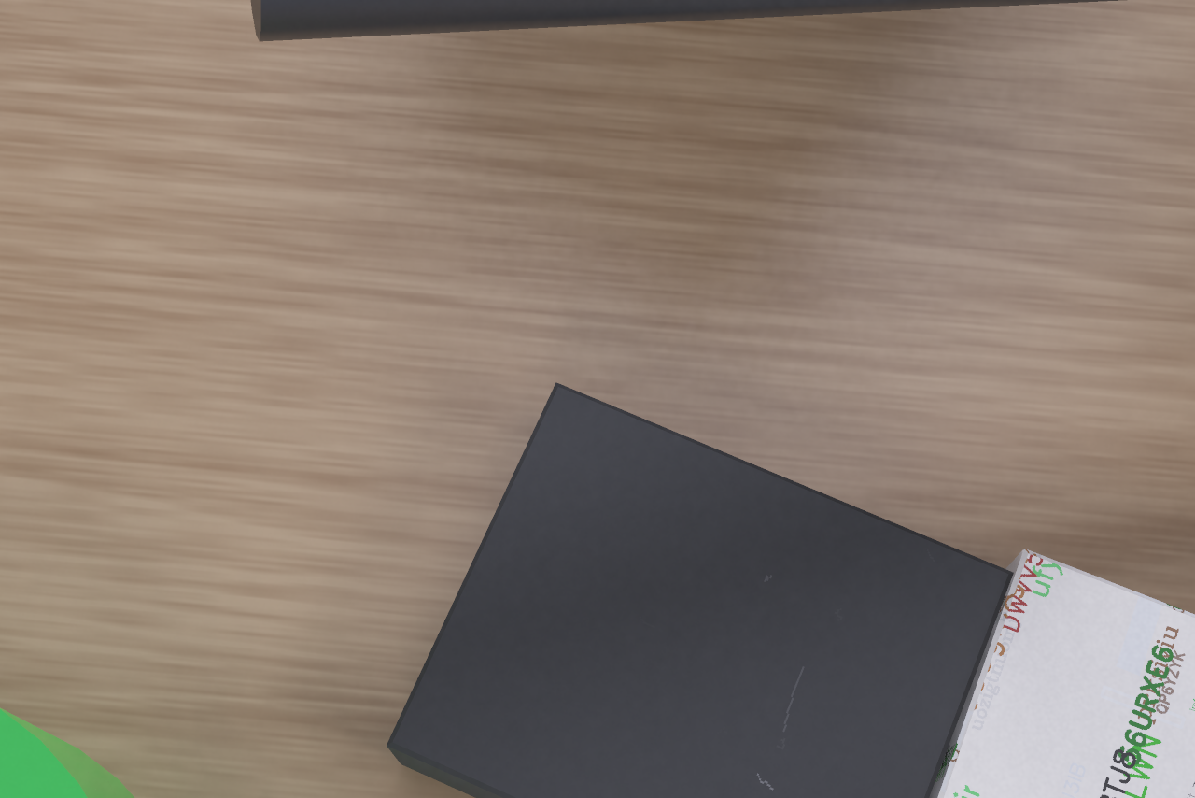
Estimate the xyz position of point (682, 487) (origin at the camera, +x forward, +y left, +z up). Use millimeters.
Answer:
(318, -14, -15)

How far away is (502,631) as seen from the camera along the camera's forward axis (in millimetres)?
311

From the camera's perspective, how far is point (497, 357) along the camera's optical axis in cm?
35.2

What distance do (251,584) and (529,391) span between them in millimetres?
61

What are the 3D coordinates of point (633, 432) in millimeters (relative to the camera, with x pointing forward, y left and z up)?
(321, -6, -6)

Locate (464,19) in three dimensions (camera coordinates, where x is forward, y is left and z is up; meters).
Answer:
(0.227, 0.016, 0.045)

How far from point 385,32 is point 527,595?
0.375 feet

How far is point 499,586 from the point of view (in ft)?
1.03

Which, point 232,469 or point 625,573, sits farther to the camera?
point 232,469

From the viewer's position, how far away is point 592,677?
12.14 inches

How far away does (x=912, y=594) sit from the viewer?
31.3 centimetres

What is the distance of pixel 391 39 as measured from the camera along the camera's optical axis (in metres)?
0.37

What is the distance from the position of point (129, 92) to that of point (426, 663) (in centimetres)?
13.4

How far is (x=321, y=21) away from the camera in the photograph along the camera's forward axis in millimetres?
223

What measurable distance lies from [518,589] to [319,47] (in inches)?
4.85

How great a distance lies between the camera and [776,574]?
0.31 metres

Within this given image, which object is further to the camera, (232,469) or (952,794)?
(232,469)

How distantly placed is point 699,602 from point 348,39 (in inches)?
5.38

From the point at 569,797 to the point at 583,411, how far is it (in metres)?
0.06

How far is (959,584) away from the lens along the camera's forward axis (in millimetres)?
313
